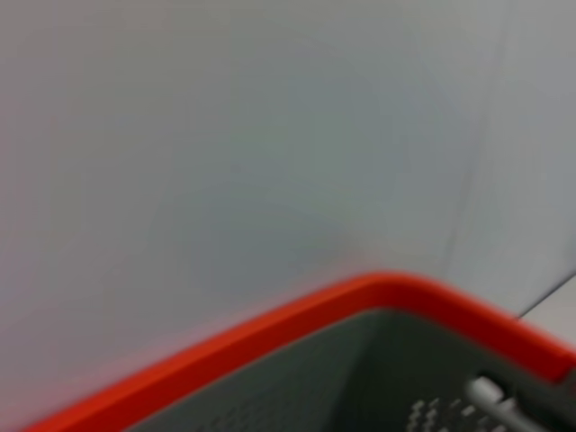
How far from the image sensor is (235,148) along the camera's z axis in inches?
9.00

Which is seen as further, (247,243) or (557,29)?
(557,29)

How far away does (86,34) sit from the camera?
0.171 metres

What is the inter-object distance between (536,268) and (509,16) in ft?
1.087

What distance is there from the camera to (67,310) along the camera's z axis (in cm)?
21.0

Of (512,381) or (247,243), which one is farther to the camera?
(512,381)

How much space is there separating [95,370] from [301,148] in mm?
132

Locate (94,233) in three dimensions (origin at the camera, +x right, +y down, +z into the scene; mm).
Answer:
(-69, 5, 203)

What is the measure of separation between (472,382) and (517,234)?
201 mm

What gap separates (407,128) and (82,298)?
191 millimetres

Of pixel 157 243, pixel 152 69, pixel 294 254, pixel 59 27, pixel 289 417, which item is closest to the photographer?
pixel 59 27

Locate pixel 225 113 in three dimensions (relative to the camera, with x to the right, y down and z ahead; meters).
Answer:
(-0.023, -0.042, 0.217)

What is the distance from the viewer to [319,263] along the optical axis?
1.002ft

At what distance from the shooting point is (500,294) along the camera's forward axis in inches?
21.06

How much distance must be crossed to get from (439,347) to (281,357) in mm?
108

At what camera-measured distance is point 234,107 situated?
8.61 inches

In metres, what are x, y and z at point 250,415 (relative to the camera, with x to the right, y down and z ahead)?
(-0.018, 0.110, 0.309)

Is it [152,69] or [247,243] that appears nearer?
[152,69]

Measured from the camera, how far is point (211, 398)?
0.911ft

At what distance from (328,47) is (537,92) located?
228mm

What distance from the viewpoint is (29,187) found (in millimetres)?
180

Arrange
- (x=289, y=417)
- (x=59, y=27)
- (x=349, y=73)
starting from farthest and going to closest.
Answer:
(x=289, y=417)
(x=349, y=73)
(x=59, y=27)

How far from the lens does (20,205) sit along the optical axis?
0.180 meters
